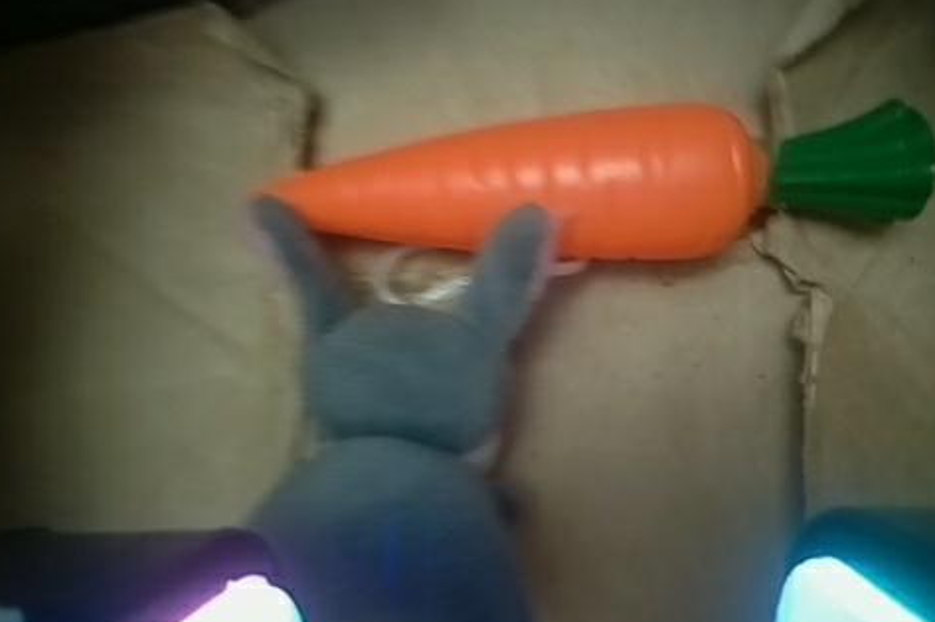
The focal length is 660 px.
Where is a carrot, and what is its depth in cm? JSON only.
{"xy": [655, 182], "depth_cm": 11.9}
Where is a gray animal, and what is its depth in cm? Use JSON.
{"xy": [386, 384], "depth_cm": 10.6}
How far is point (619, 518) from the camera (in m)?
0.141
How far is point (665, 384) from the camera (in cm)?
13.9
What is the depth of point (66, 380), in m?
0.136
